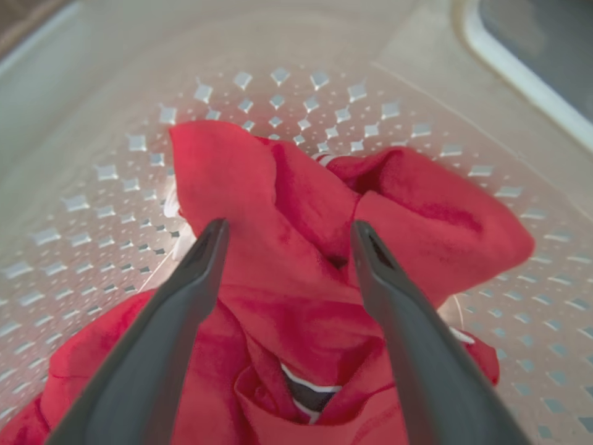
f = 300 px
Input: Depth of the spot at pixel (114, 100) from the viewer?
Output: 8 centimeters
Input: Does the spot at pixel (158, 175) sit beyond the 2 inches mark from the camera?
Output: Yes
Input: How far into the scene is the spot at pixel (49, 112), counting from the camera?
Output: 7 centimeters
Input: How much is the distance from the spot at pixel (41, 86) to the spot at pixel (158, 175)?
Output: 6 centimeters
